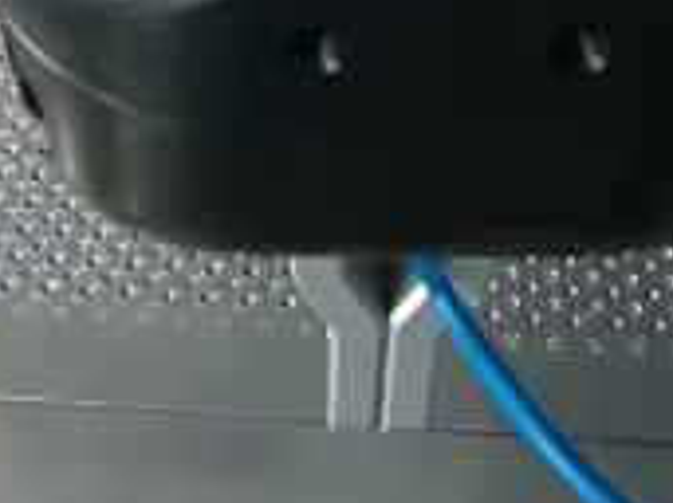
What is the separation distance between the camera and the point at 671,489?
20.50 inches

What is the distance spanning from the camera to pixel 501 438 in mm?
535

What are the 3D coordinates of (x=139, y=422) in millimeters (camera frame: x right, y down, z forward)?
(-88, 77, 530)

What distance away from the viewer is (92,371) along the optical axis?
0.550 m

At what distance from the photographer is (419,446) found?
0.529 m

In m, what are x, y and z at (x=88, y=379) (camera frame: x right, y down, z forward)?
(-0.115, 0.059, 0.547)

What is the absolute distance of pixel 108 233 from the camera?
24.17 inches

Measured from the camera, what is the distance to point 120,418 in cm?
53.2

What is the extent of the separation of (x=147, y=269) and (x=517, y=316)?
0.185 meters

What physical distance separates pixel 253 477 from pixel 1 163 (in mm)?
245

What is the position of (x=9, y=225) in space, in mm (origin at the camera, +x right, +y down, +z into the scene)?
(-169, -13, 614)

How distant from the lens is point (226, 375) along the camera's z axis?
1.812ft

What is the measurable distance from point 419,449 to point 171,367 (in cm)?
12.2

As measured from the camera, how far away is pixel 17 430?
1.721 ft

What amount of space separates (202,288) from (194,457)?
101mm

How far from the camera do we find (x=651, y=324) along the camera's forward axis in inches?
23.15
